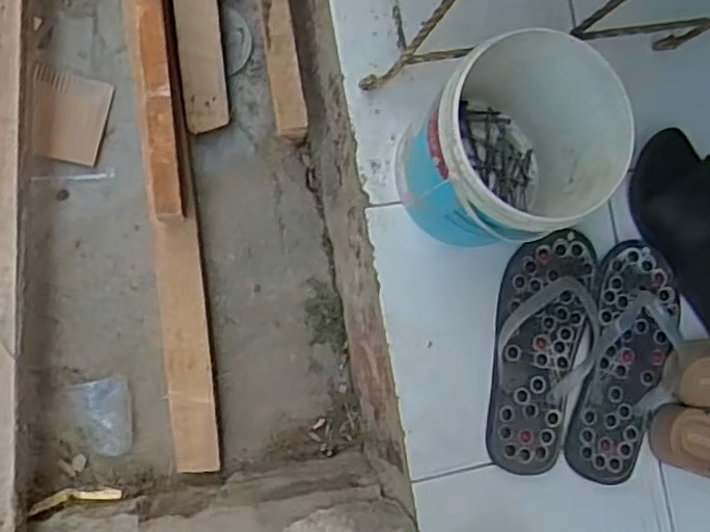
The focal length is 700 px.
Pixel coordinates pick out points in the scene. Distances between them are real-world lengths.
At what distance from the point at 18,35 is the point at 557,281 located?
27.66 inches

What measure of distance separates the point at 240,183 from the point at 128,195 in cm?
15.0

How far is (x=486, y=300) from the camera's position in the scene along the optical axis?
81.1cm

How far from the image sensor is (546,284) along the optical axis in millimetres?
818

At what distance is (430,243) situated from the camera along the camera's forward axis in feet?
2.640

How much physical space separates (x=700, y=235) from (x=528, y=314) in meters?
0.268

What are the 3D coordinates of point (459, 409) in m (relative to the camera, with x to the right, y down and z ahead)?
(0.118, 0.163, 0.798)

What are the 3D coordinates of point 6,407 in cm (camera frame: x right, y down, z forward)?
(-39.5, 16.1, 79.8)

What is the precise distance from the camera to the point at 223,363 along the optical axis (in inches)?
37.48

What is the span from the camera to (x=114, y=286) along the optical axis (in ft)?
3.089

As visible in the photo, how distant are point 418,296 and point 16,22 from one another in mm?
578

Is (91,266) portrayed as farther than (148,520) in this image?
Yes

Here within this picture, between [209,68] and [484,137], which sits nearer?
[484,137]

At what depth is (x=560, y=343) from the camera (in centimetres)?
82.3

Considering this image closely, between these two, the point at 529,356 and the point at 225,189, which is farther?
the point at 225,189

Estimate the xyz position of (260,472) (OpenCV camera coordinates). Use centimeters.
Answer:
(-12.4, 26.8, 91.5)

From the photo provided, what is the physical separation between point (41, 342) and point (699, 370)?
81.7 cm

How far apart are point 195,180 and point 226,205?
0.053 metres

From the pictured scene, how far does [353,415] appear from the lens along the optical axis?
0.942 meters

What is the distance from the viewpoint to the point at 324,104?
90.2 cm

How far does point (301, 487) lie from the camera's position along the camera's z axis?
0.844 m
